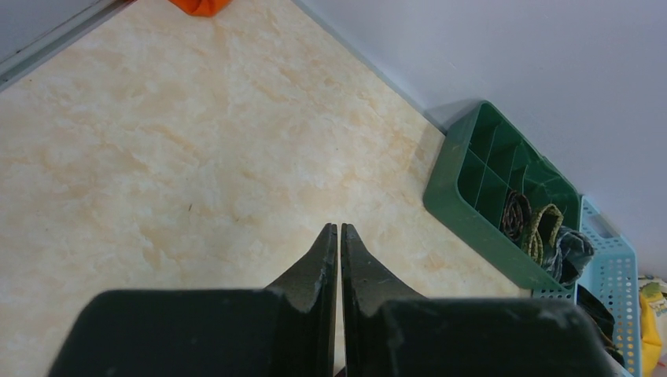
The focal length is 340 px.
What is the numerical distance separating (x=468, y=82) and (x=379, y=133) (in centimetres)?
18.9

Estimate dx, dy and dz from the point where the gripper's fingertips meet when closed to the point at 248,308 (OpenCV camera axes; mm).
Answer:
(-9, -8, -117)

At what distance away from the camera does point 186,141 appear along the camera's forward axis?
411mm

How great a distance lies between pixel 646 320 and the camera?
681 millimetres

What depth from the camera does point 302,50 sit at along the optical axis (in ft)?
1.793

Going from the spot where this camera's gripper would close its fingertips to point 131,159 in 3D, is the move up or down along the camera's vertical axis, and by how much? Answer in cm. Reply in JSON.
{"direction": "up", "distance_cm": 5.2}

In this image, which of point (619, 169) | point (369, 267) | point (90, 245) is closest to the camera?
point (369, 267)

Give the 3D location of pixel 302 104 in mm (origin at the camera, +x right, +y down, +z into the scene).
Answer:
(-55, -127, 514)

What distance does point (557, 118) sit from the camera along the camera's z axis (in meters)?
0.585

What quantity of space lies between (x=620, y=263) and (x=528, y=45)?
1.818ft

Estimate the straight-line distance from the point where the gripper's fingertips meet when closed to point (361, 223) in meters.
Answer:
0.356

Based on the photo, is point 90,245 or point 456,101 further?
point 456,101

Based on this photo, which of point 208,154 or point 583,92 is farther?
point 583,92

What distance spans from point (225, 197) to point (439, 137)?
42.4 cm

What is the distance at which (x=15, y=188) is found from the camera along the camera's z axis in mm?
318

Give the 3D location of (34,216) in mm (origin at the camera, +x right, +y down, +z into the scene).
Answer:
(-289, 26, 318)

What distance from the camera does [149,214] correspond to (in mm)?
368

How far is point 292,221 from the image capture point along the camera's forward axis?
0.448 metres

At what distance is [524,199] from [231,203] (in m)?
0.484

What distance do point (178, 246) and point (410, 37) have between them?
1.587 feet

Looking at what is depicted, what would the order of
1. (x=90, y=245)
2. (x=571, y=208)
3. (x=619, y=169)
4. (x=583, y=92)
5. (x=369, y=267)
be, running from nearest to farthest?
(x=369, y=267) → (x=90, y=245) → (x=583, y=92) → (x=619, y=169) → (x=571, y=208)

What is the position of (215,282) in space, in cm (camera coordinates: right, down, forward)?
(-13.8, 10.5, 38.0)

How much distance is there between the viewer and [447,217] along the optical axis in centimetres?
56.2

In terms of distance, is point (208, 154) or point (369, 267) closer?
point (369, 267)

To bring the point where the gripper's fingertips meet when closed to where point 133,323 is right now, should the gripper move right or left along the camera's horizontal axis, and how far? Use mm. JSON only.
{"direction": "left", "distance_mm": 19}

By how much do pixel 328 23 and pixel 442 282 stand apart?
0.485m

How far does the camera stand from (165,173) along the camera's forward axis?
0.388 metres
